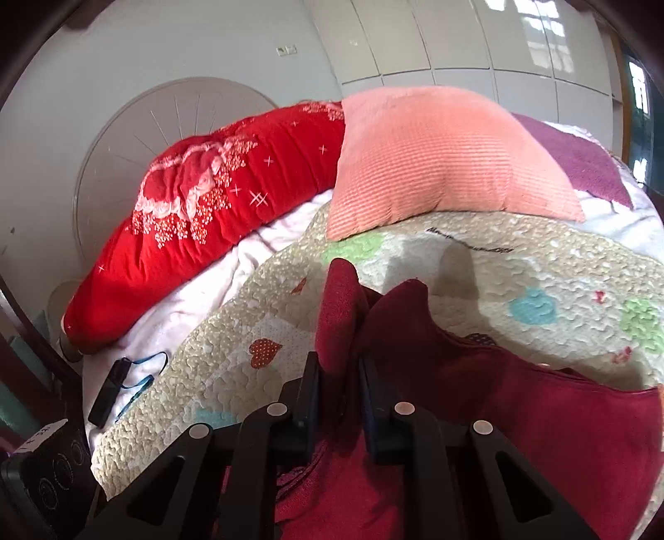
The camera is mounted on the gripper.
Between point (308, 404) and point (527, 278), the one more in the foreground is point (308, 404).
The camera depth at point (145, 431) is 0.246 meters.
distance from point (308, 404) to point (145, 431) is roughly 0.339 meters
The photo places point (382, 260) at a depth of 0.327 meters.
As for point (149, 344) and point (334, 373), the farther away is point (149, 344).
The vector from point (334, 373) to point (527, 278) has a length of 0.260 meters.
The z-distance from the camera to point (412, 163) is 0.288 meters.
